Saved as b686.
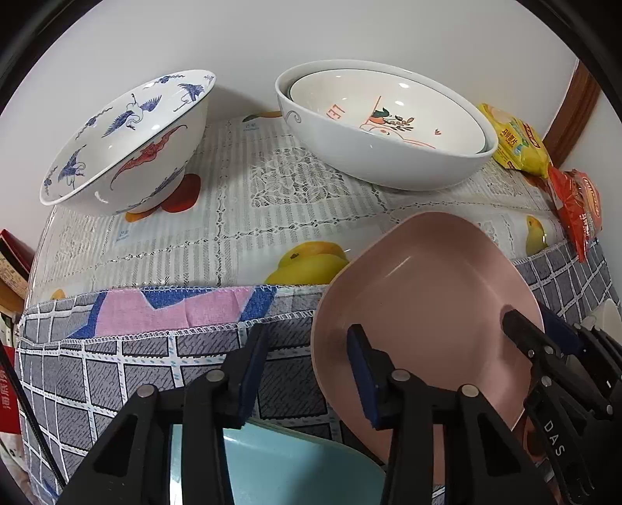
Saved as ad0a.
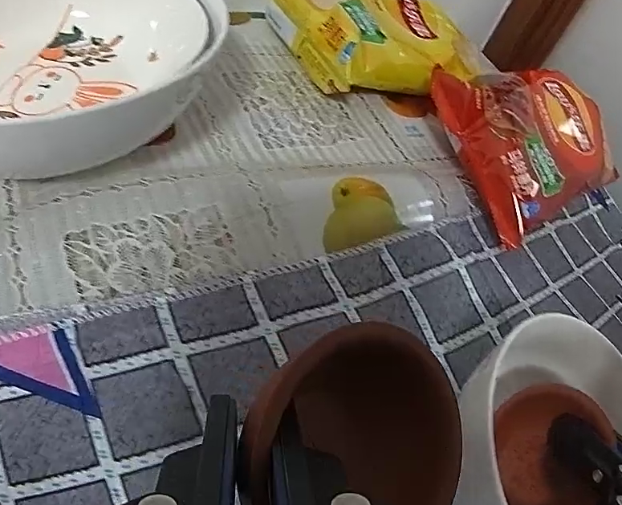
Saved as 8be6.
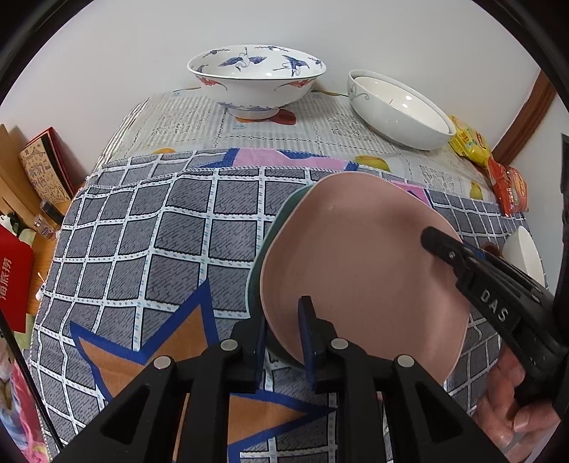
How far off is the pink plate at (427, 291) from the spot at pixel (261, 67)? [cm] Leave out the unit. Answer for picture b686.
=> 27.6
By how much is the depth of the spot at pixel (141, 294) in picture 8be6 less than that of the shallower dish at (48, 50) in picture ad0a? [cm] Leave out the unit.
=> 14.0
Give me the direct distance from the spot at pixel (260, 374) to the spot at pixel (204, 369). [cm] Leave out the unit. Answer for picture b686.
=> 4.2
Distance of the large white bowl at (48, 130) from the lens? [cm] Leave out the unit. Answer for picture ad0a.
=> 16.8
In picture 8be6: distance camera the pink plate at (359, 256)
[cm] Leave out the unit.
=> 14.8
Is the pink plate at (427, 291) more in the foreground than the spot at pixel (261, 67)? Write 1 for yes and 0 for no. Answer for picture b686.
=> 1
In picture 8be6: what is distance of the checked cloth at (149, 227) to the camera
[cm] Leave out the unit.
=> 15.5
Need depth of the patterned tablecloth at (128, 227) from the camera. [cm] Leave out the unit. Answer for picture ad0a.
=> 21.8
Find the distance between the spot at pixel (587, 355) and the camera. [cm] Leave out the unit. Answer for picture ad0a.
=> 21.6
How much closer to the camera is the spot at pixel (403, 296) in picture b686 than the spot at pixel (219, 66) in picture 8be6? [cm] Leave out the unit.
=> 10.8
